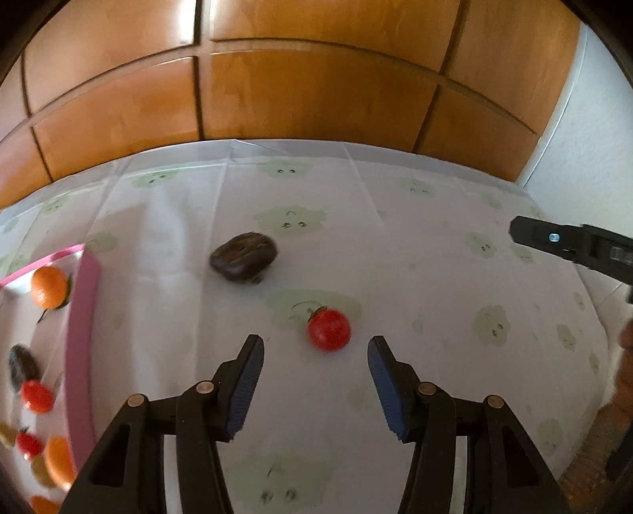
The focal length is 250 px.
Input: Camera-to-cloud-print tablecloth located at (395, 245) range? Tell me briefly.
Output: Looks like 231 mm.
Input: Looking at this photo, what's the depth of point (277, 434)? Tell me briefly.
Output: The camera is 114 mm from point (277, 434).
Input: What's the depth to point (155, 264)? Tell me briefly.
Output: 173 mm from the camera.
Input: I'd like the distance from the camera to point (296, 132). Tell me briefly.
Output: The camera is 361 mm from point (296, 132).
Input: Please compute the straight-line distance between the cloud-print tablecloth located at (395, 245) and point (332, 278). Tell me briefly.
Output: About 80 mm.
